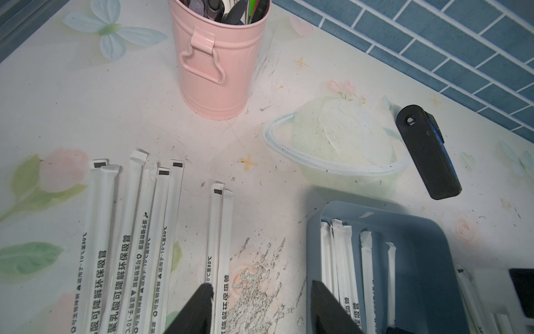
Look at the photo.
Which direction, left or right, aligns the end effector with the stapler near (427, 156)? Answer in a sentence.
The answer is right.

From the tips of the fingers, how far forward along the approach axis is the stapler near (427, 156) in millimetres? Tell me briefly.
Approximately 238 mm.

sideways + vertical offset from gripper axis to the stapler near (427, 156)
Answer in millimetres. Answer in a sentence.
It's 285 mm right and 24 mm down in the gripper's frame.

